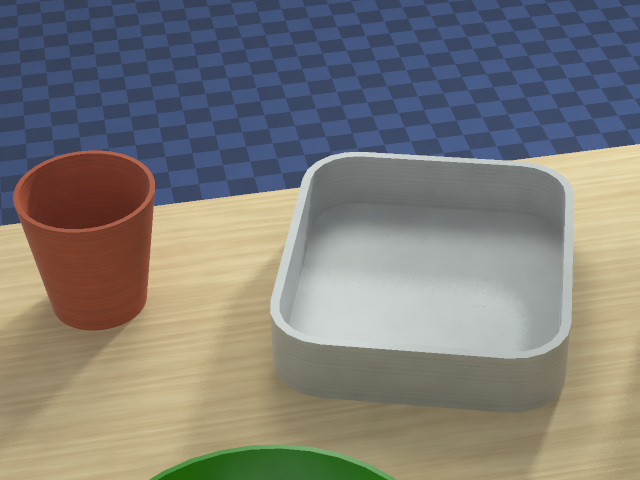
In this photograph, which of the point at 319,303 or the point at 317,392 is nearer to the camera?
the point at 317,392

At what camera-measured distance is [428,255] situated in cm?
97.4

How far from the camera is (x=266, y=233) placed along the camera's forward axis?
1.001 metres

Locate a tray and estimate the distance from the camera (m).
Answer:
[427, 282], 0.952 m

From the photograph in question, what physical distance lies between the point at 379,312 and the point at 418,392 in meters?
0.081

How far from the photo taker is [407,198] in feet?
3.321

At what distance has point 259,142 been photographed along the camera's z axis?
2.330 meters

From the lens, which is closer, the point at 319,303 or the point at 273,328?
the point at 273,328

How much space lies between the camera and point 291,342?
2.828 ft

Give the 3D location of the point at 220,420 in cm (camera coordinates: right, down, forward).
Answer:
(-5.5, 10.0, 86.5)

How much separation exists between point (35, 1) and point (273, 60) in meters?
0.468

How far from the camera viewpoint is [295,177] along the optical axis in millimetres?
2255

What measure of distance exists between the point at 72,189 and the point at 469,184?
0.251 m

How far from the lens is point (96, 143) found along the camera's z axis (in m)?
2.338

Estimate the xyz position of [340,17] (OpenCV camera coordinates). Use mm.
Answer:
(34, -374, 2626)

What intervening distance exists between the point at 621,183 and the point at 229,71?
151.7cm

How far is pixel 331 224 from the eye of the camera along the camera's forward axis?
1002 millimetres

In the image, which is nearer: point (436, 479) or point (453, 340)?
point (436, 479)
